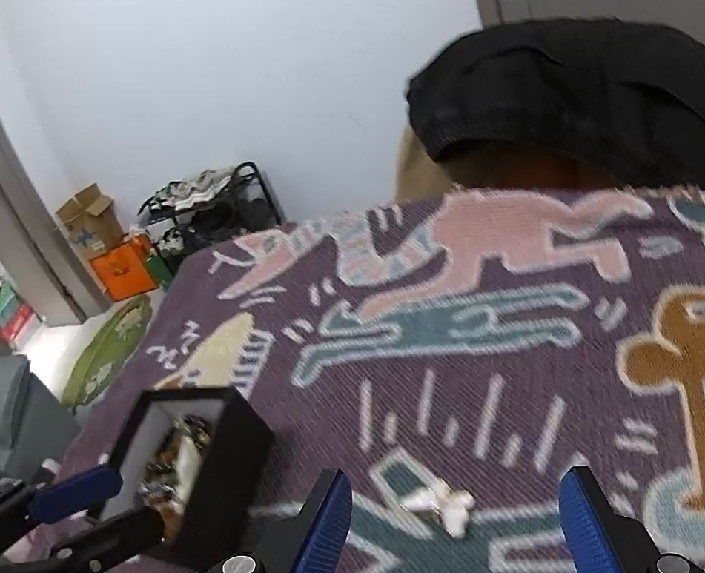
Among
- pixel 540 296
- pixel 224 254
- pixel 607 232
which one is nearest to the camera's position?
pixel 540 296

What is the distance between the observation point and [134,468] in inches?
12.13

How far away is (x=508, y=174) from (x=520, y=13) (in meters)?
1.083

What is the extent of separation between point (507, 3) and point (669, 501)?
1562 millimetres

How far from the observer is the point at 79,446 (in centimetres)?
39.2

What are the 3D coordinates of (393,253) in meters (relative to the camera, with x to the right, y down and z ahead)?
(0.040, -0.034, 0.460)

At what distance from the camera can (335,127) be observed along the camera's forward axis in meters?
1.762

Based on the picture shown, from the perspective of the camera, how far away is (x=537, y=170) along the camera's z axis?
58.1 cm

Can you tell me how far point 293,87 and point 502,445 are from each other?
5.658 ft

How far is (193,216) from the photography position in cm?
199.2

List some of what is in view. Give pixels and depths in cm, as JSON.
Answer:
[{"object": "box", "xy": [224, 474], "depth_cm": 26.7}]

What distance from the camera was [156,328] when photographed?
1.705 feet

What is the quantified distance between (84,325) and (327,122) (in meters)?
2.066

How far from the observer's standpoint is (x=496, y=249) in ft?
1.333

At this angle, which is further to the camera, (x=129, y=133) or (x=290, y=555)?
(x=129, y=133)

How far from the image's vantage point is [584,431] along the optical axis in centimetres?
23.8

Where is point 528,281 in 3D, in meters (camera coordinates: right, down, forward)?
(0.145, -0.007, 0.360)

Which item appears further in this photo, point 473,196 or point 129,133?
point 129,133
